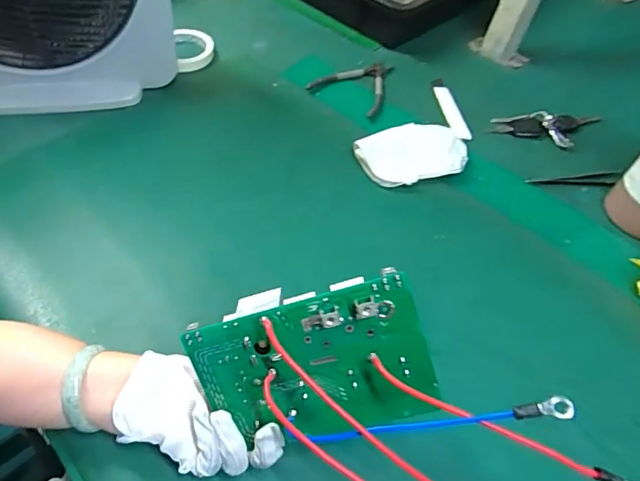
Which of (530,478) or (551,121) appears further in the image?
(551,121)

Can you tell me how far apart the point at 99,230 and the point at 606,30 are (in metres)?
0.88

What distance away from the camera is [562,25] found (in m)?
0.94

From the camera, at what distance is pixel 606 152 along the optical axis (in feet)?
2.36

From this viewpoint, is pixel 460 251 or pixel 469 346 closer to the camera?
pixel 469 346

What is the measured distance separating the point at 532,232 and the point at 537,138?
6.93 inches

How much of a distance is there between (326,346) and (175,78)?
532 mm

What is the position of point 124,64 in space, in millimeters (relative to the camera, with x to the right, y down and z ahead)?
(-274, -245, 650)

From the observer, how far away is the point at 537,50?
2.869ft

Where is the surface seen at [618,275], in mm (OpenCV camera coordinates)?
(309, 38, 588)

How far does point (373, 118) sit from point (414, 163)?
116 mm

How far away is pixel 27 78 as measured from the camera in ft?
2.05

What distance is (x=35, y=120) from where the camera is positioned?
2.073 feet

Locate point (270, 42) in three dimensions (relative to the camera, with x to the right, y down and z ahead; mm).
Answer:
(-86, -321, 802)

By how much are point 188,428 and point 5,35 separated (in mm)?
555

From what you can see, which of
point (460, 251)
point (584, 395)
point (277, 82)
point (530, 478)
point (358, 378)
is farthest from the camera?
point (277, 82)

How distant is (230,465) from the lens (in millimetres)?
355

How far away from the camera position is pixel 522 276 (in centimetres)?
56.9

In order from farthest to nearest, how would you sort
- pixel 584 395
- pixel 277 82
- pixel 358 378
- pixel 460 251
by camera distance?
1. pixel 277 82
2. pixel 460 251
3. pixel 584 395
4. pixel 358 378

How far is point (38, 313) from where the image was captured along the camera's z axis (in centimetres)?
45.0

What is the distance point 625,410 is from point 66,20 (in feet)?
2.40

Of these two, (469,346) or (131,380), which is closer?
(131,380)

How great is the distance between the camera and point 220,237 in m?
0.55
